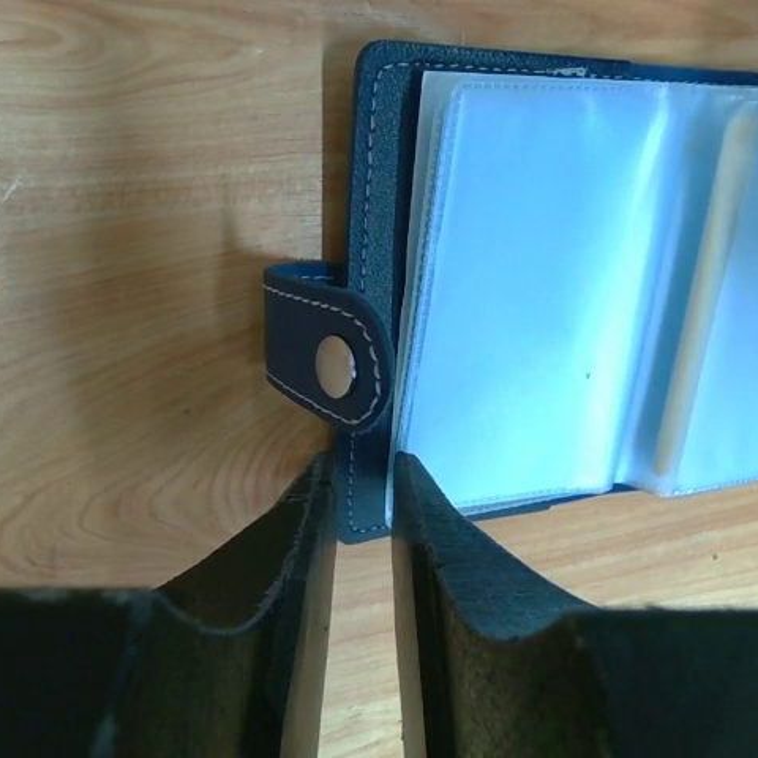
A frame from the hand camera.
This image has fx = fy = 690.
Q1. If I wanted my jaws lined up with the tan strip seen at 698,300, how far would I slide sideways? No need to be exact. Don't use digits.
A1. Eight centimetres right.

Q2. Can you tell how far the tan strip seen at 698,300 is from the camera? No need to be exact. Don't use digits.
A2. Fifteen centimetres.

